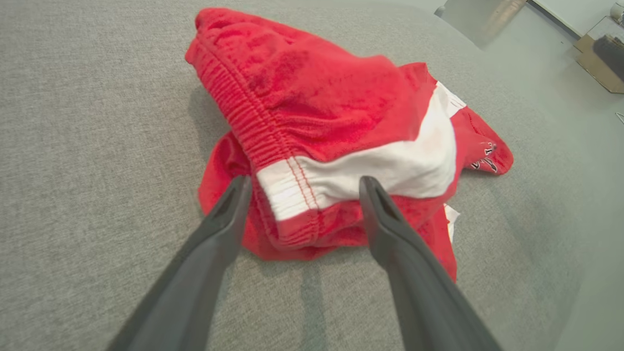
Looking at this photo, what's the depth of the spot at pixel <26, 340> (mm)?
The camera is 94 mm from the spot at pixel <26, 340>.

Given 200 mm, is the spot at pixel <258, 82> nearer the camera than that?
Yes

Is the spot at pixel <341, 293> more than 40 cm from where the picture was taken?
No

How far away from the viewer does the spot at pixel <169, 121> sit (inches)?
It's roughly 6.5 in from the lens.

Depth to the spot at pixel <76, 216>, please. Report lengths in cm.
12.0 cm or so.

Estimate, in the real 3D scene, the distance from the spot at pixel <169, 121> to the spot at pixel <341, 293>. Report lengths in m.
My estimate is 0.147 m.

